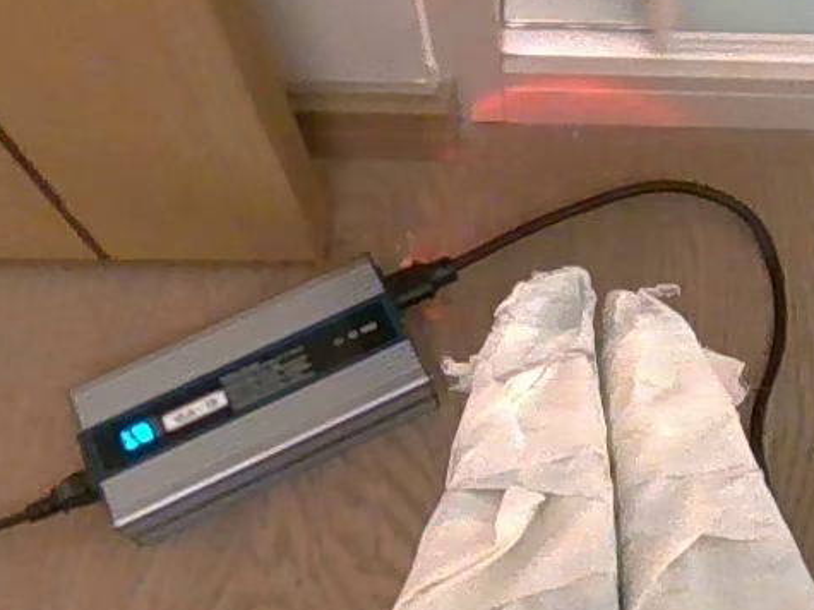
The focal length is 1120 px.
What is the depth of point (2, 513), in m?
0.787
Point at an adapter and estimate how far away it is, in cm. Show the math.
Position in the image: (297, 376)
Endpoints: (89, 476), (406, 332)
Size in pixels = sqrt((406 - 89)^2 + (476 - 332)^2) = 348 px
Real size: about 22.8 cm
Distance from the camera = focal length * real size / size in pixels = 1120 * 22.8 / 348 = 73.4 cm
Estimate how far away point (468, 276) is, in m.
0.826
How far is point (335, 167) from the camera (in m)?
0.872
